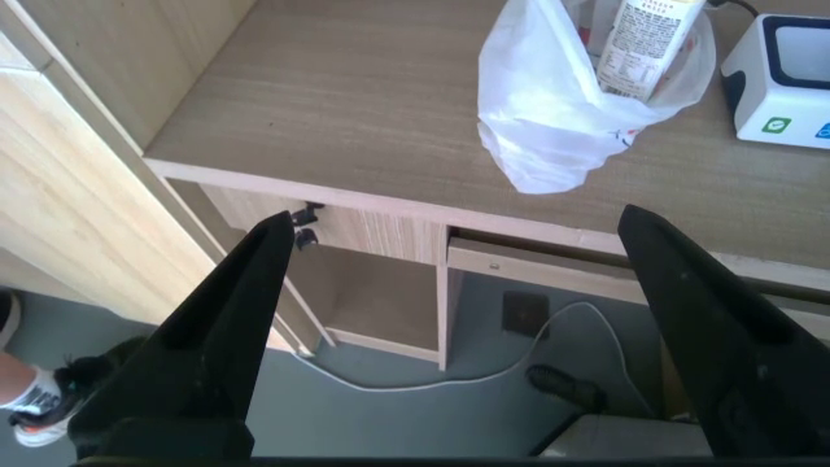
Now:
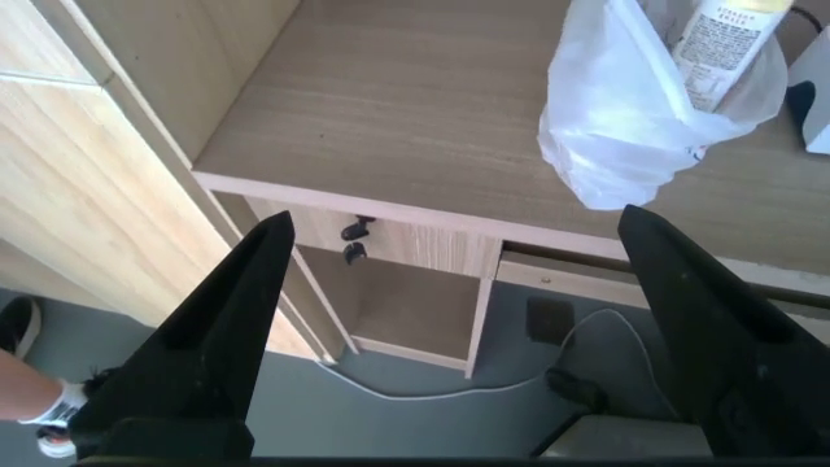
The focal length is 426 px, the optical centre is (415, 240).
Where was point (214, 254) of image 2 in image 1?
[175, 242]
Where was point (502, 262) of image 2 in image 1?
[451, 248]
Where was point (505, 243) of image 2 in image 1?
[450, 228]
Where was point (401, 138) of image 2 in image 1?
[347, 126]
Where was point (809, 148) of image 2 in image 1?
[740, 135]
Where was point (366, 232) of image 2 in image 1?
[315, 218]
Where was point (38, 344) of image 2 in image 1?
[18, 335]
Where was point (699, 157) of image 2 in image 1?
[628, 142]
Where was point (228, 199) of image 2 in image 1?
[183, 186]
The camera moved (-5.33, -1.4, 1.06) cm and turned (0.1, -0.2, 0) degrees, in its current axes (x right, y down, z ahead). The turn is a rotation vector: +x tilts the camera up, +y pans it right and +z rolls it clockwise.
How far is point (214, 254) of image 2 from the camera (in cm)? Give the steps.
In image 1: (175, 242)
Lens distortion: small
Corrected for the turn = (175, 242) rotated by (-0.1, 0.2, 0) degrees = (177, 243)
Parallax in x = 177 - 214 = -37 px
Pixels from centre = 177 - 415 = -238 px
Depth = (focal length * move right - pixels from centre * move ahead) / parallax = (426 * (-5.33) - (-238) * 1.06) / (-37) = (-2270.58 - (-252.28)) / (-37) = -2018.3 / (-37) = 54.5 cm
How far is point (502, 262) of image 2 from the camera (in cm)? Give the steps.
In image 1: (451, 248)
Lens distortion: small
Corrected for the turn = (451, 248) rotated by (-0.1, 0.2, 0) degrees = (452, 249)
Parallax in x = 452 - 502 = -50 px
Pixels from centre = 452 - 415 = 37 px
Depth = (focal length * move right - pixels from centre * move ahead) / parallax = (426 * (-5.33) - 37 * 1.06) / (-50) = (-2270.58 - 39.22) / (-50) = -2309.8 / (-50) = 46.2 cm
